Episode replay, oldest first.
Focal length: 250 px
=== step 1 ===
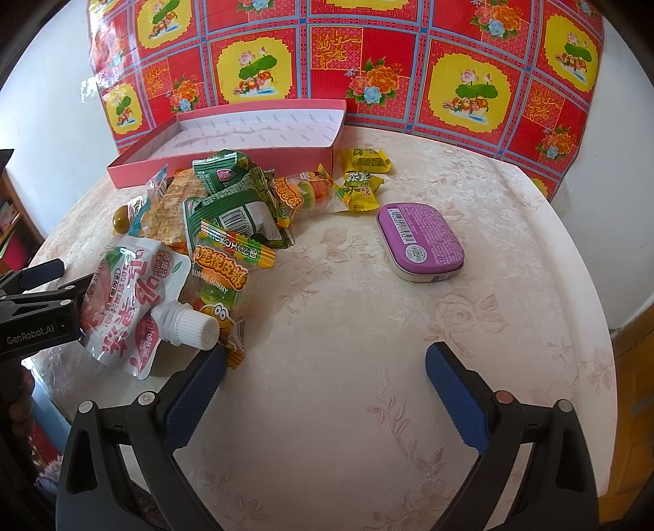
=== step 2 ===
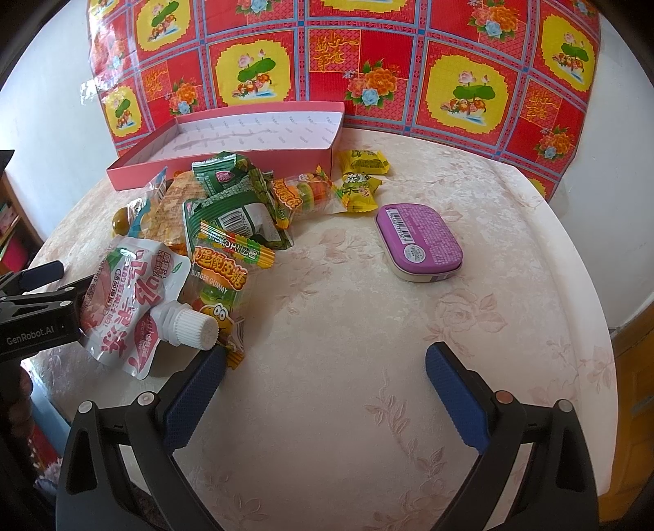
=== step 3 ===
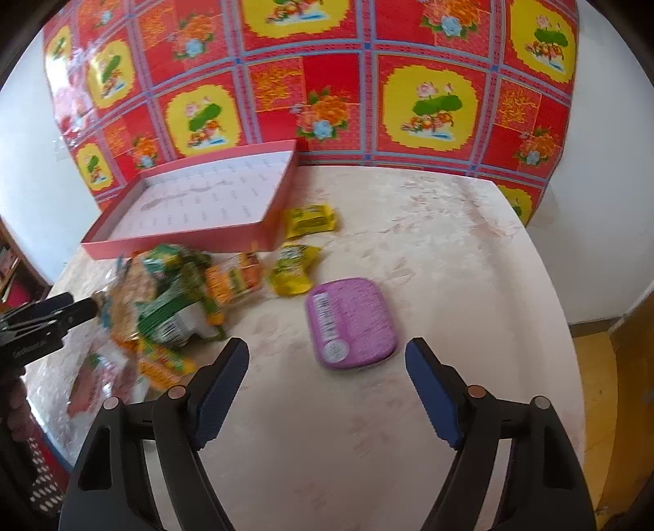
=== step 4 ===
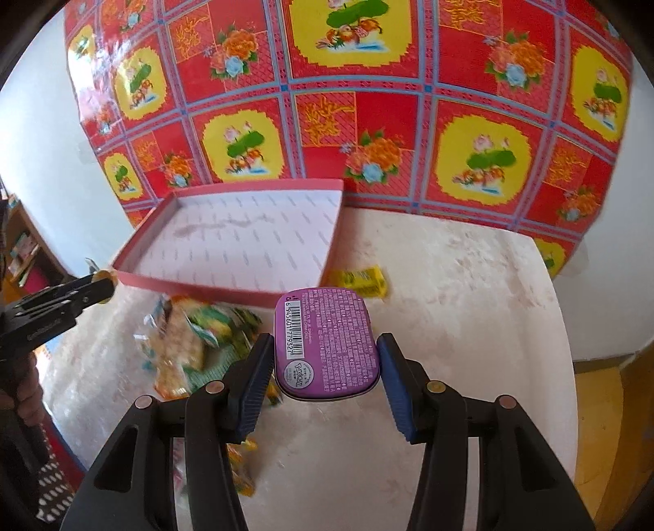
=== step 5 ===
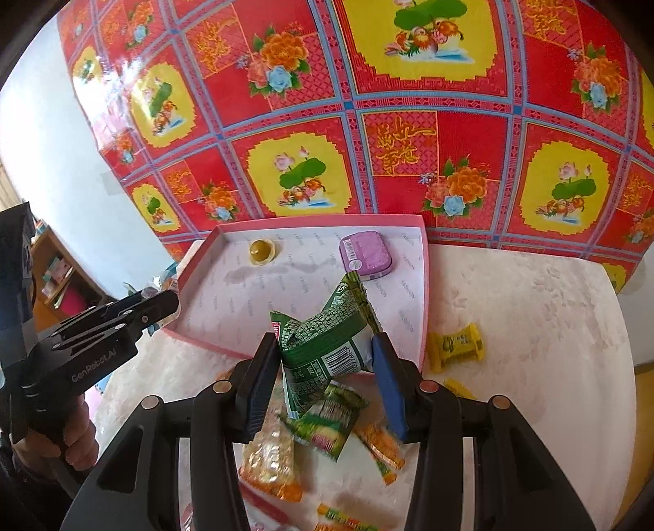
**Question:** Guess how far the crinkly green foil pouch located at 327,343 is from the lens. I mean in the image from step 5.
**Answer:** 10.7 centimetres

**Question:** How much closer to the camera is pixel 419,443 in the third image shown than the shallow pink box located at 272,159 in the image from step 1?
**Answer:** 8.5 centimetres

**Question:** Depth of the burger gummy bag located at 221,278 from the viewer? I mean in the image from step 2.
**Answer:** 10.7 centimetres

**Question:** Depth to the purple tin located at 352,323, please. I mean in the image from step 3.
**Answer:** 13.8 centimetres

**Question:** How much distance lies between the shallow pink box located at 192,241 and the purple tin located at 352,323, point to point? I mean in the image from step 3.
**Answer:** 15.2 centimetres

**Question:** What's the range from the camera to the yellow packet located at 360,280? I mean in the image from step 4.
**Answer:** 21.2 centimetres

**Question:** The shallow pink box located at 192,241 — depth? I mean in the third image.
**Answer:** 19.4 centimetres

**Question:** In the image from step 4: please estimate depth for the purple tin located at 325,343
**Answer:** 10.8 centimetres

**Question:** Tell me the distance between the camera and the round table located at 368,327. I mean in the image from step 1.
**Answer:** 12.3 centimetres

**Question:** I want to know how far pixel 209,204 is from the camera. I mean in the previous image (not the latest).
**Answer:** 34.5 centimetres

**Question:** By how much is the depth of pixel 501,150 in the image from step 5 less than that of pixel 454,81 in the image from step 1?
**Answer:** 5.5 centimetres

